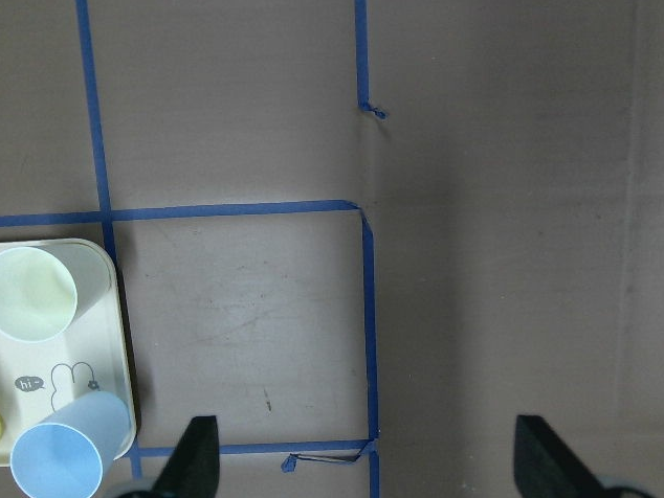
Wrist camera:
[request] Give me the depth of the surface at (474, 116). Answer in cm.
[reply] ~43.0 centimeters.
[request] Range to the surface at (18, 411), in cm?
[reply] ~48.1 centimeters.
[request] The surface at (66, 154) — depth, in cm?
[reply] ~43.9 centimeters.
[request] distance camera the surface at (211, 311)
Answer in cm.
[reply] ~46.1 centimeters.
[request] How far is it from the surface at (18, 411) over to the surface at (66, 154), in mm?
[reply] ~261 millimeters.
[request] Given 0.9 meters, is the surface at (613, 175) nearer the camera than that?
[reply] Yep.
